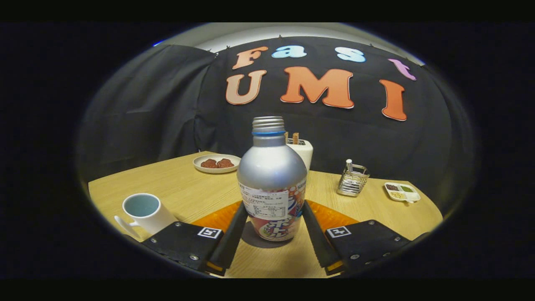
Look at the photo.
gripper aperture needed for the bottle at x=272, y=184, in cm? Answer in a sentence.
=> To fit around the bottle at x=272, y=184, the fingers should spread 5.9 cm.
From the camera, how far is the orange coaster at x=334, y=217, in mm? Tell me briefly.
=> The orange coaster at x=334, y=217 sits 101 mm from the camera.
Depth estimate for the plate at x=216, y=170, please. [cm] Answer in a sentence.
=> The plate at x=216, y=170 has a depth from the camera of 48.8 cm.
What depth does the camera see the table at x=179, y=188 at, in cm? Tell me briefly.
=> The table at x=179, y=188 is at a depth of 35.3 cm.
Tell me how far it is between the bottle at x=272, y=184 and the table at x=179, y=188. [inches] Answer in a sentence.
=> A straight line from the bottle at x=272, y=184 to the table at x=179, y=188 would be 15.6 in long.
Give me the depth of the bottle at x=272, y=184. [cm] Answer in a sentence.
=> Relative to the camera, the bottle at x=272, y=184 sits at a depth of 10.1 cm.
